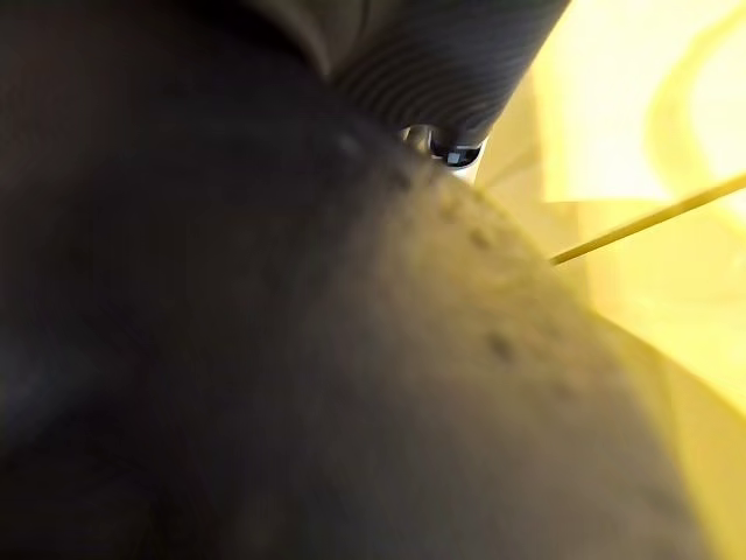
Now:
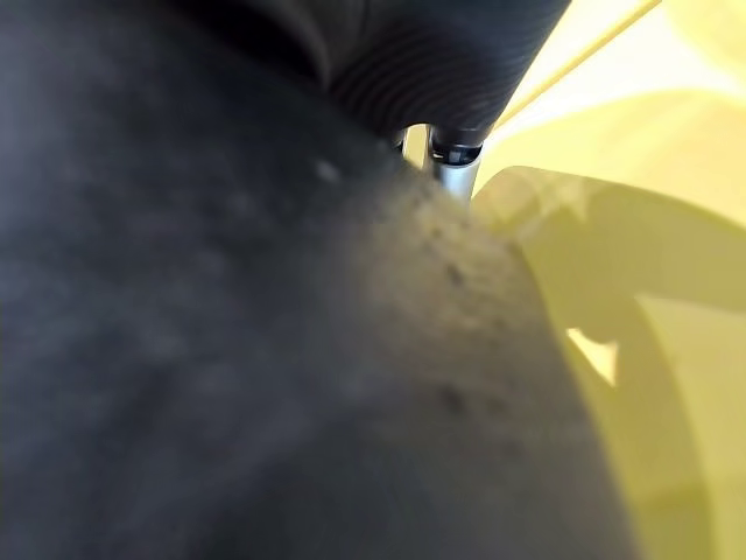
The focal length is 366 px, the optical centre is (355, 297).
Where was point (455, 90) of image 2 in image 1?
on the gripper
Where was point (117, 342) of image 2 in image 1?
out of view
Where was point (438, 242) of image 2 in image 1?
moved
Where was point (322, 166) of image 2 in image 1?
on the gripper
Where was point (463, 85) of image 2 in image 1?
on the gripper
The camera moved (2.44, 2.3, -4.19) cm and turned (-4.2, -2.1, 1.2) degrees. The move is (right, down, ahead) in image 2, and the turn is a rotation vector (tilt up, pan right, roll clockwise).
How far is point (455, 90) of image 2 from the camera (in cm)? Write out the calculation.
In image 1: it moves with the camera, so can't triangulate
Estimated depth ≈ 7.5 cm
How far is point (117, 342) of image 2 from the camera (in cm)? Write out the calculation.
In image 1: out of view, so can't triangulate
Estimated depth ≈ 3.8 cm
